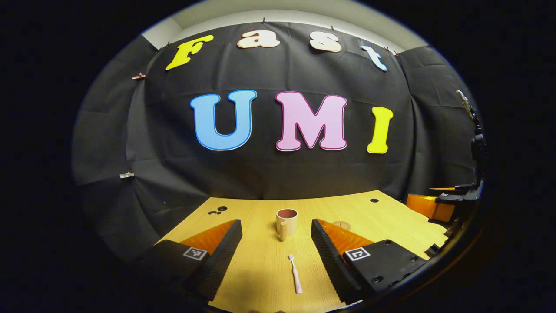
> In this photo, does the spot at (254, 174) lie less than 1500 mm from the point the shot was taken from? Format: JSON
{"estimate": true}
> Which is the more distant of the spot at (314, 246) and the spot at (303, 205)? Format: JSON
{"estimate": "spot at (303, 205)"}
> Please determine how far apart the spot at (212, 208) and the spot at (251, 95) are. Use millimetres. Format: JSON
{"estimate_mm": 654}
> How far is the spot at (251, 95) from me, looking through this camera? Use millimetres. Format: JSON
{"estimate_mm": 555}
